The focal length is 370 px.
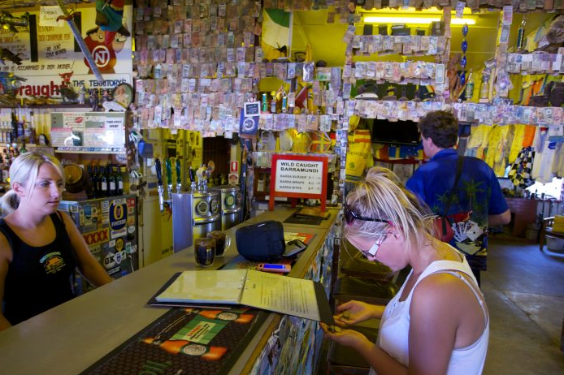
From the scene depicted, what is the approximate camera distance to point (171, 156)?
4869 mm

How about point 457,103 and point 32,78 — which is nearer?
point 457,103

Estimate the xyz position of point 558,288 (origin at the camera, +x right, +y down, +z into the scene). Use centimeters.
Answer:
(390, 144, 515)

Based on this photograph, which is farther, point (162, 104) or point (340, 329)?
point (162, 104)

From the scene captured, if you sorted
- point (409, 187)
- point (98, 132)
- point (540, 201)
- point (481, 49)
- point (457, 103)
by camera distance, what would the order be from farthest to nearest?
point (540, 201), point (481, 49), point (98, 132), point (457, 103), point (409, 187)

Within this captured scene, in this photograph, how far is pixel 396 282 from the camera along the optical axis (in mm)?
3735

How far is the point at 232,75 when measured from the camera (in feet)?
13.1

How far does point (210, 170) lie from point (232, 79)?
1.10m

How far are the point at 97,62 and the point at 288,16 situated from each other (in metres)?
2.24

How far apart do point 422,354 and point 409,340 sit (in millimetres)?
64

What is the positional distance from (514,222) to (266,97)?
743 cm

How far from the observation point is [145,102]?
422 centimetres

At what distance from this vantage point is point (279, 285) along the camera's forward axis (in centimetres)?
136

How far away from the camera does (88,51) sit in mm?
4289

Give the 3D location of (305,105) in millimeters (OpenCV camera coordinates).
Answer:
(246, -846, 3901)

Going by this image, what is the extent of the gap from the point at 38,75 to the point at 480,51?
21.8ft

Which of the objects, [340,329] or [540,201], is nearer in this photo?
[340,329]

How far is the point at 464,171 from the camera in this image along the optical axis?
265 centimetres

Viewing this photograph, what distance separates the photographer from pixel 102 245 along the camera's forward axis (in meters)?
3.87

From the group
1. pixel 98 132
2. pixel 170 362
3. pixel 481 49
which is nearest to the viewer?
pixel 170 362

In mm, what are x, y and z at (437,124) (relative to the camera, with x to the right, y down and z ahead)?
(1112, -443, 2689)

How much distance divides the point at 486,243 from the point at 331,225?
1165mm

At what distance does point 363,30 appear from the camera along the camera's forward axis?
3934mm
